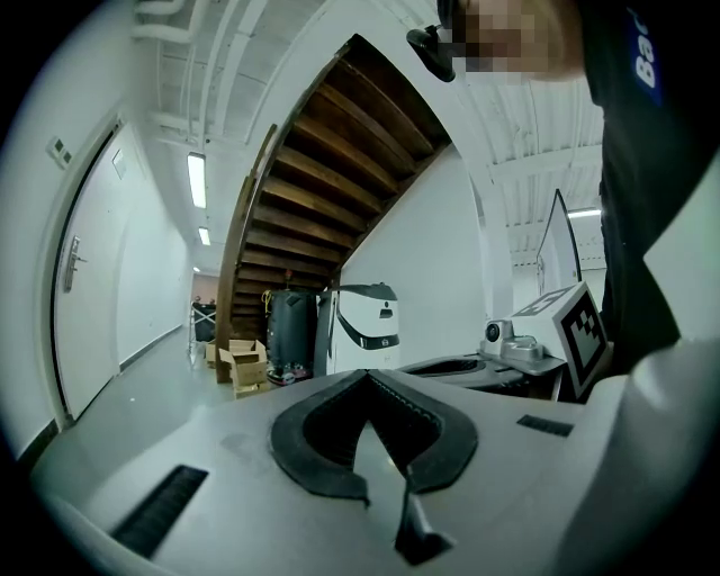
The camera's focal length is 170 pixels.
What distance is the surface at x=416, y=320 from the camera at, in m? 1.455 meters
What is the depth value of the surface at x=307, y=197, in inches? 53.2 inches
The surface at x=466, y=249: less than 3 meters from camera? yes
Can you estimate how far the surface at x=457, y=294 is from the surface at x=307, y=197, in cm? 150.7 centimeters
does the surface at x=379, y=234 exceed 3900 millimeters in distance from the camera no
